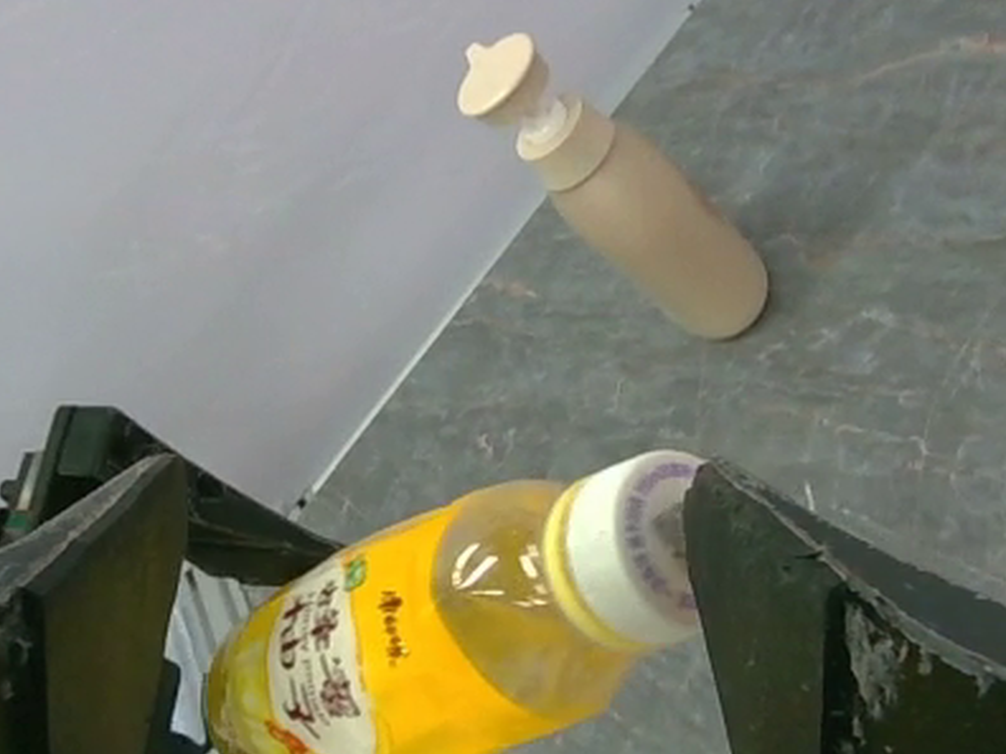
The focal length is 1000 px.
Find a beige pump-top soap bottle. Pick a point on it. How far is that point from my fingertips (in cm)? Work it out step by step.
Where the fingertips would meet: pixel (433, 479), depth ≈ 14.9 cm
Beige pump-top soap bottle: pixel (618, 191), depth ≈ 49.9 cm
Ahead = object depth − fingertip depth = 49.9 − 14.9 = 35.0 cm
Right of the fingertips ≈ 8.8 cm
Down from the fingertips ≈ -10.3 cm
Total distance = √(ahead² + right² + down²) = √(35.0² + 8.8² + (-10.3)²) = 37.5 cm
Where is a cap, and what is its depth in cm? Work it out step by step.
Location: (623, 521)
Edges: (630, 640), (633, 458)
Span in the image = √((633 − 630)² + (640 − 458)²) = 182 px
True span ≈ 2.8 cm
Distance from the camera = focal length × true span ÷ span in the image = 1000 × 2.8 ÷ 182 = 15.4 cm
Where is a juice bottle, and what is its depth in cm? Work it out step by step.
Location: (489, 623)
Edges: (423, 516), (513, 745)
Span in the image = √((513 − 423)² + (745 − 516)²) = 246 px
True span ≈ 4.9 cm
Distance from the camera = focal length × true span ÷ span in the image = 1000 × 4.9 ÷ 246 = 19.9 cm
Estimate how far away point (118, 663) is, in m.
0.116
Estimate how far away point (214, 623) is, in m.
0.797
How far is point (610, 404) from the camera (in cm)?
60.9
